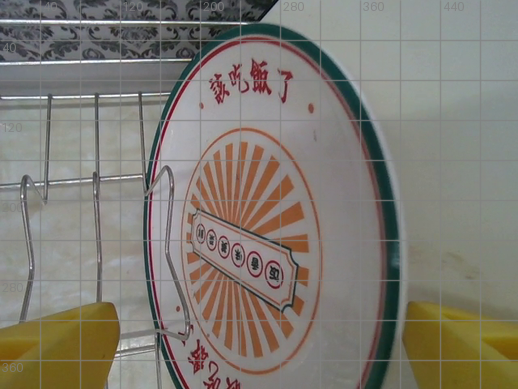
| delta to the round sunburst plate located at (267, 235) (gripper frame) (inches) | right: 0.1, then up: 0.0, then forward: 1.7 |
